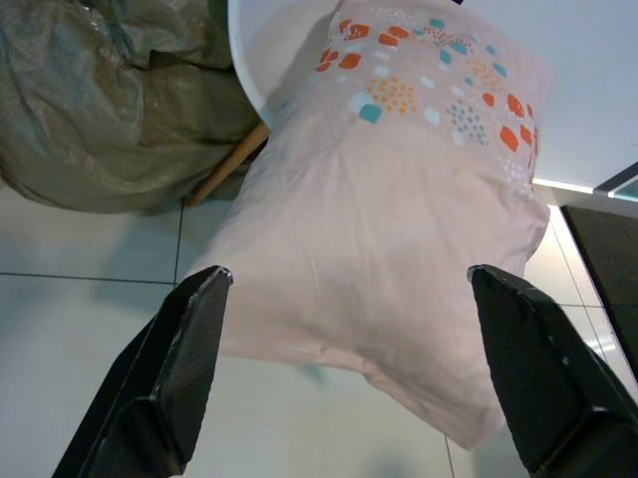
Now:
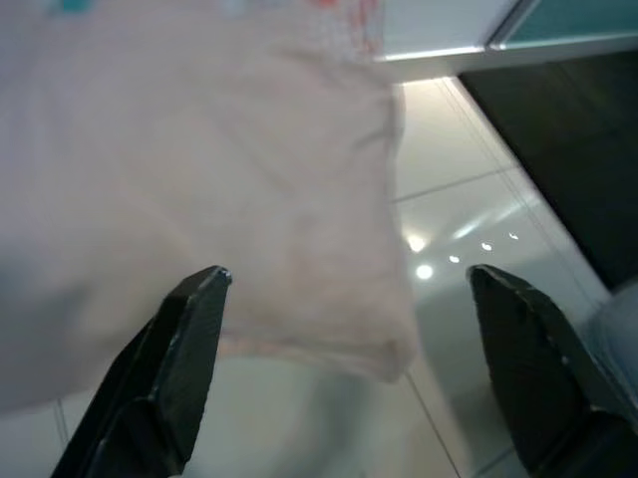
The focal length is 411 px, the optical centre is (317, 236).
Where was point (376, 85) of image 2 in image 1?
[532, 214]
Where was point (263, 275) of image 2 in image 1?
[428, 320]
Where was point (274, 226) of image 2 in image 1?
[446, 290]
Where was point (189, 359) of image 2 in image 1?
on the gripper
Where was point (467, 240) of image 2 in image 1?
hidden
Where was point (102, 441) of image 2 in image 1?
on the gripper
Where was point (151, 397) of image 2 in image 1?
on the gripper
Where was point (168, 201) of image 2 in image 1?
[392, 253]
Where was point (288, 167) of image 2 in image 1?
[465, 254]
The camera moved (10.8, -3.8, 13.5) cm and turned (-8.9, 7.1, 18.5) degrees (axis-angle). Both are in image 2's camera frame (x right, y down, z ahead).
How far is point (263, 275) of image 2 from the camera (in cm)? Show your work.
In image 1: (428, 320)
Lens distortion: small
Corrected for the turn = (428, 320) rotated by (8.9, -7.1, -18.5) degrees = (384, 225)
Disparity in x = 384 - 263 = 121 px
Pixels from centre = 384 - 317 = 67 px
Depth = (focal length * move right - pixels from centre * move ahead) / disparity = (411 * 10.8 - 67 * 13.5) / 121 = (4438.8 - 904.5) / 121 = 3534.3 / 121 = 29.2 cm
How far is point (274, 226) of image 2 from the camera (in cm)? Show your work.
In image 1: (446, 290)
Lens distortion: small
Corrected for the turn = (446, 290) rotated by (8.9, -7.1, -18.5) degrees = (392, 192)
Disparity in x = 392 - 274 = 118 px
Pixels from centre = 392 - 317 = 75 px
Depth = (focal length * move right - pixels from centre * move ahead) / disparity = (411 * 10.8 - 75 * 13.5) / 118 = (4438.8 - 1012.5) / 118 = 3426.3 / 118 = 29.0 cm
